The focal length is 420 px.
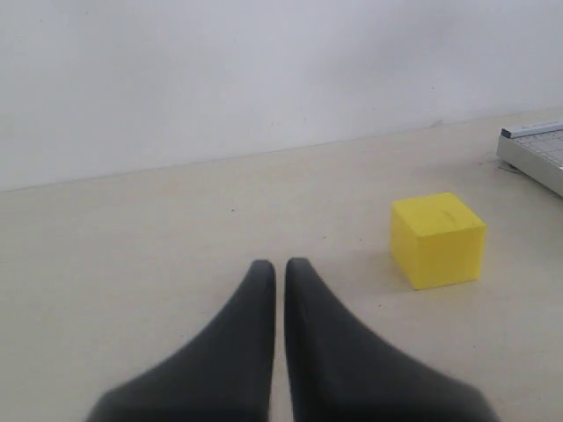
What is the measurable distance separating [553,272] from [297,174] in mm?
327

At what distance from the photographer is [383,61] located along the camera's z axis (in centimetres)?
65.0

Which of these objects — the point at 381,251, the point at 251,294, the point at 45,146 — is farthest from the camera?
the point at 45,146

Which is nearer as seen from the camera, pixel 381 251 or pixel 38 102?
pixel 381 251

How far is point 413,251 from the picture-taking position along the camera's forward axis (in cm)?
37.9

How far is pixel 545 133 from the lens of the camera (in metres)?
0.56

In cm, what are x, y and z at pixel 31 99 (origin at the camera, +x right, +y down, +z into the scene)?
(-34.3, -13.0, 60.2)

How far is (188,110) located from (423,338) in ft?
1.50

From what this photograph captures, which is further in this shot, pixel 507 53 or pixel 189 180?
pixel 507 53

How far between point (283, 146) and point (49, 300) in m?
0.40

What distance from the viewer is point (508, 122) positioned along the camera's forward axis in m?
0.70

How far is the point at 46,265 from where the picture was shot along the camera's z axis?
0.48 m

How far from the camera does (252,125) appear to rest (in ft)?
2.19

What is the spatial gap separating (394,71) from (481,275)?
0.37 meters

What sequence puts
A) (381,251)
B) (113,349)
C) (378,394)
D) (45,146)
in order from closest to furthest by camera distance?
(378,394) → (113,349) → (381,251) → (45,146)

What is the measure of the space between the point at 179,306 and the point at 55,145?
381 mm

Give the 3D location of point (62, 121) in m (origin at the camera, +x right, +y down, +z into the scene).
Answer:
(-0.311, -0.103, 0.623)

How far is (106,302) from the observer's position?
41.4 cm

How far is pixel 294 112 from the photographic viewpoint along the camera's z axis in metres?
0.67

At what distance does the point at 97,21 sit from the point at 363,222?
433 millimetres

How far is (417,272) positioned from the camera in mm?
380

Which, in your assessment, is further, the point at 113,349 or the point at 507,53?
the point at 507,53

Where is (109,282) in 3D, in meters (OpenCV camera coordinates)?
(-0.171, 0.093, 0.440)
